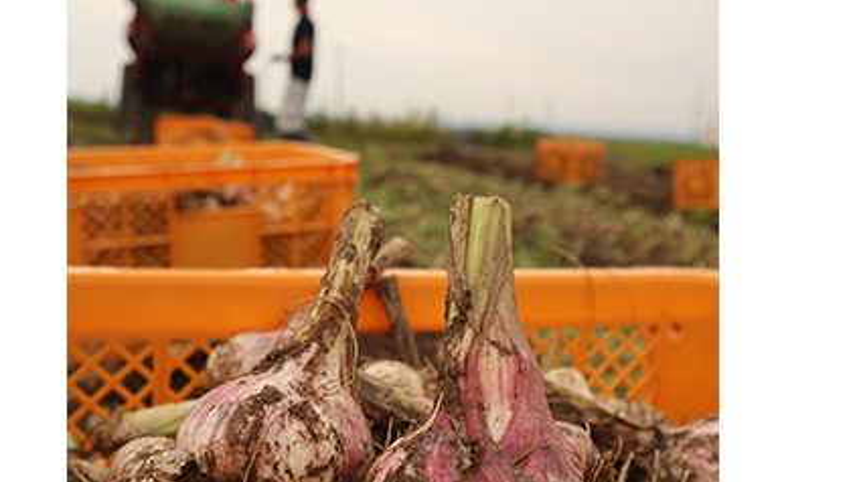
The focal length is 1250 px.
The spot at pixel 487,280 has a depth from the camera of 40 cm.
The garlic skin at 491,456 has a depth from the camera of 38 cm.
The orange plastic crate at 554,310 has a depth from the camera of 57 cm.
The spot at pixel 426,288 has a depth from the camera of 56 cm.
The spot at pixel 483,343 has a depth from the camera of 39 cm.
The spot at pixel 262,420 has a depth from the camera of 42 cm.
